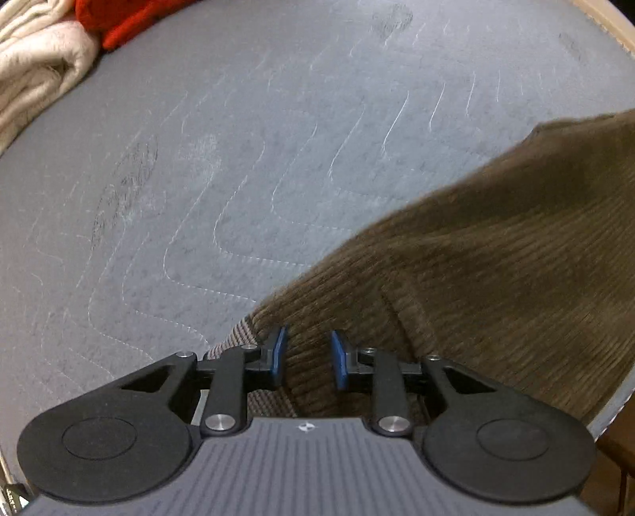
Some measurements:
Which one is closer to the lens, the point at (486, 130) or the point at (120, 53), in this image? The point at (486, 130)
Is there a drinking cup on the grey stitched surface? No, there isn't one.
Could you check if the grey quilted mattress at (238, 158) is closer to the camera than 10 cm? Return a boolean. False
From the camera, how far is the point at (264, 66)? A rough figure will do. 29 cm
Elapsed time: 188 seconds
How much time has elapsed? 188 seconds have elapsed.
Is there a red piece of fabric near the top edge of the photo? Yes, near the top left.
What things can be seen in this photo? A brown ribbed garment, a grey stitched surface, rolled cream fabric, a red cloth and a black and grey gripper are in view.
